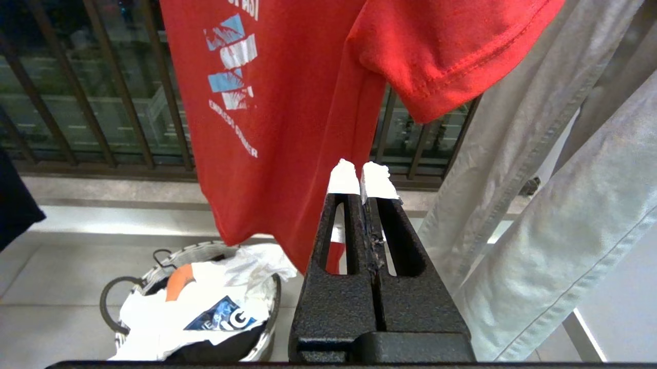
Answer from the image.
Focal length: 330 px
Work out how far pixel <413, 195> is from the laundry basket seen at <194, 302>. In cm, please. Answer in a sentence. My estimate is 78.8 cm.
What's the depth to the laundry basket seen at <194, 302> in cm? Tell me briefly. Close to 81.4 cm.
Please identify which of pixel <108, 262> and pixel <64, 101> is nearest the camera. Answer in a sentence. That's pixel <64, 101>.
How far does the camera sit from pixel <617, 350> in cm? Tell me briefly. 100.6 cm.
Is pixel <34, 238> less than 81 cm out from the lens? No.
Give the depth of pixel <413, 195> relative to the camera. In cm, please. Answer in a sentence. The camera is 120.6 cm from pixel <413, 195>.
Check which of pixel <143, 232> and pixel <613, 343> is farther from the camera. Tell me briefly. Pixel <143, 232>, by depth.
